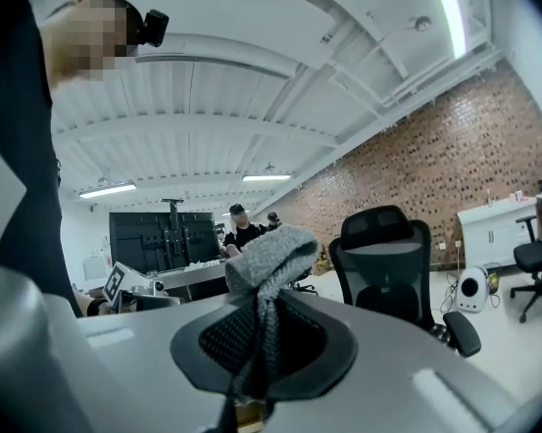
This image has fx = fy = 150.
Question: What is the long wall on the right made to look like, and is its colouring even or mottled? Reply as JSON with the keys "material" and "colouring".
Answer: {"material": "brick", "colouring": "mottled"}

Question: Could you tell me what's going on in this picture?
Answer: A gripper holds a fuzzy cloth above a pale table in an office-like room, with people nearby and office chairs around.

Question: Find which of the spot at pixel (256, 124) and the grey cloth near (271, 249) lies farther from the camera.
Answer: The spot at pixel (256, 124) is further.

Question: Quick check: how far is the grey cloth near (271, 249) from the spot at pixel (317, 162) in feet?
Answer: Looks like 12.4 feet.

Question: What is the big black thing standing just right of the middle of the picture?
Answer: an office chair

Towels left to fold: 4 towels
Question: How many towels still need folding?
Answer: There are 4 towels left to fold.

